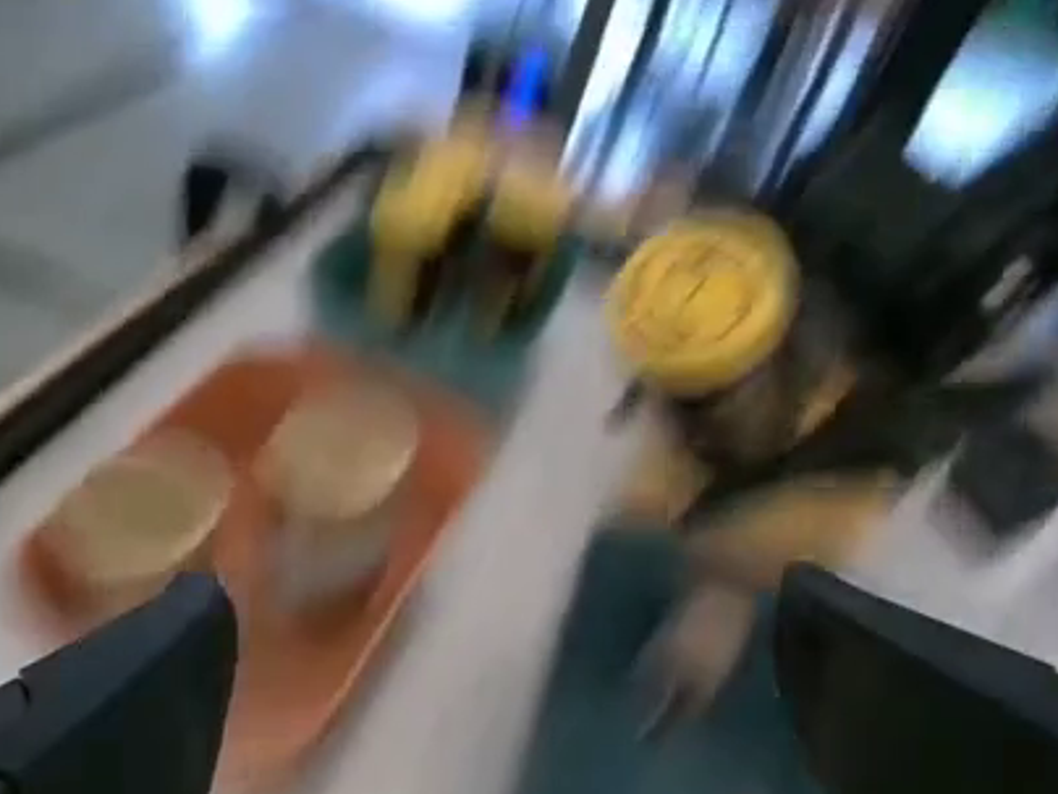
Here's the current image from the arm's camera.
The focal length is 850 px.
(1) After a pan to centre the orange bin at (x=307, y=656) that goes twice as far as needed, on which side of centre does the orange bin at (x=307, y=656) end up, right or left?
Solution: right
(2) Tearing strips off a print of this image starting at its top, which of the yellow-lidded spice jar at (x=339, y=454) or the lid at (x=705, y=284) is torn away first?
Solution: the lid
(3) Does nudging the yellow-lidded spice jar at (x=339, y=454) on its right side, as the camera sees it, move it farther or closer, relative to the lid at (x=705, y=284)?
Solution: farther
